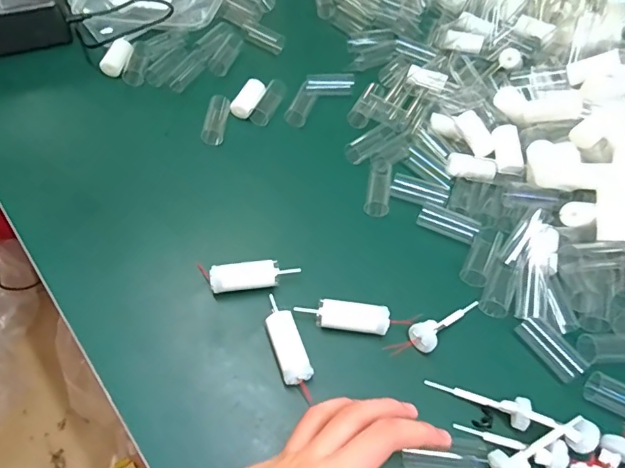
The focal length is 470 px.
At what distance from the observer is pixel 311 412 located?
283 mm

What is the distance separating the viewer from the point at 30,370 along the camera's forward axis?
40.15 inches

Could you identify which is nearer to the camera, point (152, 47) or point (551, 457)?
point (551, 457)

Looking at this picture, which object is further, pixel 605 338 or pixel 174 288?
pixel 174 288

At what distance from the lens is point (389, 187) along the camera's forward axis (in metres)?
0.423

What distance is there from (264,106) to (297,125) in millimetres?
39

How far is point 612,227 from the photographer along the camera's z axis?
0.381 metres

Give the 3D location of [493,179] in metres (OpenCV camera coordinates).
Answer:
(0.159, -0.048, 0.431)

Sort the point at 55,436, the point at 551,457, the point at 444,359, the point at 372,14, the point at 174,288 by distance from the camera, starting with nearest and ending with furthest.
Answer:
the point at 551,457
the point at 444,359
the point at 174,288
the point at 372,14
the point at 55,436

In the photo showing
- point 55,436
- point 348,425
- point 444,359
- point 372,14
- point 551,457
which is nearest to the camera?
point 348,425

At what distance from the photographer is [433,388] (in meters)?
0.337

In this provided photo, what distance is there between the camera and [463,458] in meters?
0.306

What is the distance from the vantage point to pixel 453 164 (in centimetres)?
44.2

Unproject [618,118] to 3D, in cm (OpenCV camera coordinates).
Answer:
(25.5, -9.7, 41.5)

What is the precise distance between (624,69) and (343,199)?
28.3cm

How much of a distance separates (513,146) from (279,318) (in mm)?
263

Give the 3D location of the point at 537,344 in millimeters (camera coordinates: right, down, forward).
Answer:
(165, 81, 359)

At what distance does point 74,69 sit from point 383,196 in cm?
36.2

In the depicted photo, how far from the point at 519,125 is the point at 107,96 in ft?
1.330

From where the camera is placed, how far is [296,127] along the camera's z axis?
0.468m

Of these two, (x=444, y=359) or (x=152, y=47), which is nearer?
(x=444, y=359)

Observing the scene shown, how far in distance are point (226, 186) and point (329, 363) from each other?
0.226 metres

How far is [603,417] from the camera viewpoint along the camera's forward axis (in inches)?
12.95
